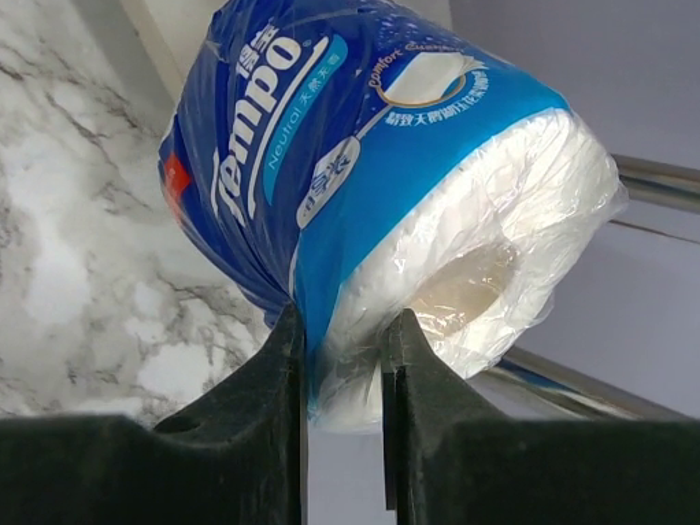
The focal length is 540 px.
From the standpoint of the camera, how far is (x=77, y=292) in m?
0.280

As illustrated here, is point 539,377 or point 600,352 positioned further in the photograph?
point 600,352

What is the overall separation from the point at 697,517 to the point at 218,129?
0.133 metres

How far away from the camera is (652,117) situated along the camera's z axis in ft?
1.192

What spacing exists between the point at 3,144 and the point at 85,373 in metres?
0.128

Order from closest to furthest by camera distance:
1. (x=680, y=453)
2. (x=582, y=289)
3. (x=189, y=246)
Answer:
(x=680, y=453)
(x=189, y=246)
(x=582, y=289)

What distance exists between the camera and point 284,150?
0.126 metres

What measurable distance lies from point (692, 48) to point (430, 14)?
0.166 metres

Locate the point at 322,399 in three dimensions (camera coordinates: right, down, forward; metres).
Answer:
(-0.006, 0.031, 0.122)

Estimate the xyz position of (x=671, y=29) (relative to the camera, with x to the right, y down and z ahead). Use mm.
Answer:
(198, -143, 315)

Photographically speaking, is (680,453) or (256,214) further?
(256,214)

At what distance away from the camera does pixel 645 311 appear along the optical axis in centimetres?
39.3

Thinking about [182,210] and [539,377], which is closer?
[182,210]

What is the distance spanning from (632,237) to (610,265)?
0.109 feet

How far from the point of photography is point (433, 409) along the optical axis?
0.248ft

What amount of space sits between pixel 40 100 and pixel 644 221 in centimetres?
42.3

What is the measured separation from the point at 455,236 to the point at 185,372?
0.284m

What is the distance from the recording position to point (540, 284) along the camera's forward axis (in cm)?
14.0

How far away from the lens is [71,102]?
0.814ft

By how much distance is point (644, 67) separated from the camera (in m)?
0.339

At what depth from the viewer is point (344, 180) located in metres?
0.112

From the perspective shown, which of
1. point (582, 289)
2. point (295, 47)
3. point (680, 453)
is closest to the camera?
point (680, 453)

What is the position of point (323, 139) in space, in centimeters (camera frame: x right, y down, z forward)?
(-0.6, -2.7, 11.9)
